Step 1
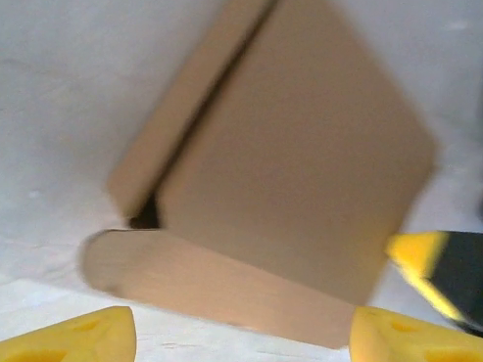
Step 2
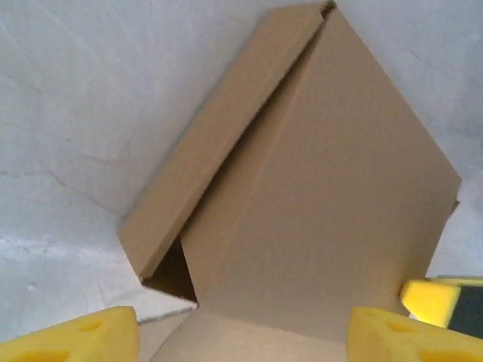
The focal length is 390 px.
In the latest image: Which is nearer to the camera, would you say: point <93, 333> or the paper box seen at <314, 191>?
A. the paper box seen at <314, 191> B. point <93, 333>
B
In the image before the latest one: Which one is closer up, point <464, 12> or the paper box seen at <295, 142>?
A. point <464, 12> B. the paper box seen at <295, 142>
B
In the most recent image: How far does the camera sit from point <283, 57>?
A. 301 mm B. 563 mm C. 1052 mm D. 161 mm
D
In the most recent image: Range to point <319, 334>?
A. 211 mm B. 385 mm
A
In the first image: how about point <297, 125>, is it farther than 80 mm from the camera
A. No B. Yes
B
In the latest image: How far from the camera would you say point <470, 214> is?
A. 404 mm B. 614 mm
A
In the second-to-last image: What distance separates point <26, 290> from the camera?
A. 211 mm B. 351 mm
A
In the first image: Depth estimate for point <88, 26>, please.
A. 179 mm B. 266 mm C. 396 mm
A
